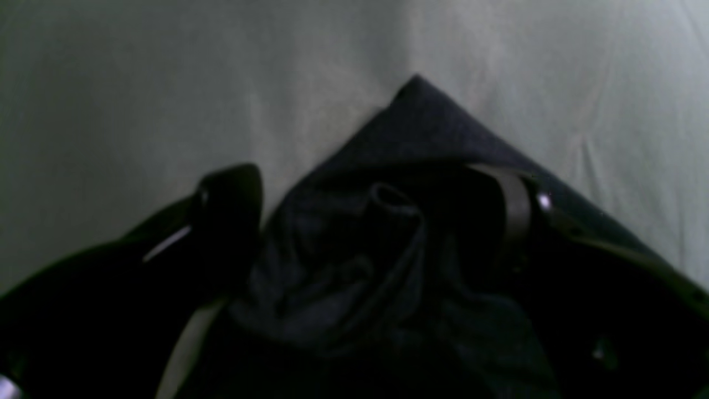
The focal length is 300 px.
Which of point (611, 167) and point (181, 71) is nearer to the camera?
point (181, 71)

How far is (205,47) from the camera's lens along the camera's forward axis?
0.114 meters

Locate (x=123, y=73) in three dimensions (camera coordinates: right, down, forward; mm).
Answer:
(-85, -46, 106)

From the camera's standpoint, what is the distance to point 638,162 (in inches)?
7.00

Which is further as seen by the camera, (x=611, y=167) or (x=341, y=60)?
(x=611, y=167)

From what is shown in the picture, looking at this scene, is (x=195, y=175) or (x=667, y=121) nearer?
(x=195, y=175)

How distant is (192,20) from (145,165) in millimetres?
57

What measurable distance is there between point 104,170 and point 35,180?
0.80 inches

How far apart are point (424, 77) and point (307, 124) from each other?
6.0 centimetres

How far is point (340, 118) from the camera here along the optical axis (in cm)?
12.7

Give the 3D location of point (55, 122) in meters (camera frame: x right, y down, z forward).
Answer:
(-0.103, -0.027, 0.100)

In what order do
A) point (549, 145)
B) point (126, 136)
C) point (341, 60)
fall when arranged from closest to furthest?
point (126, 136)
point (341, 60)
point (549, 145)

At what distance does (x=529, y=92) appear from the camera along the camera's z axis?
157mm

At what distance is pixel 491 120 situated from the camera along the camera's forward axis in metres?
0.150

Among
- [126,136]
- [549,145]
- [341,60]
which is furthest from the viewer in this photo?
[549,145]

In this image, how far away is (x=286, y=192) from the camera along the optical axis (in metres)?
0.106

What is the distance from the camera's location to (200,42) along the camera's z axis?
0.113 metres

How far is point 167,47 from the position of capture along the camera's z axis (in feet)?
0.362

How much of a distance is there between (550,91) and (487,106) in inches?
1.69

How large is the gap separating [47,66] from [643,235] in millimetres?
291

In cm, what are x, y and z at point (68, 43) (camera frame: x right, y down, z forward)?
(-10.1, -5.5, 10.2)

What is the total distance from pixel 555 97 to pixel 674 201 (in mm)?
111

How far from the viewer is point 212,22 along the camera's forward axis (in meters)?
0.115
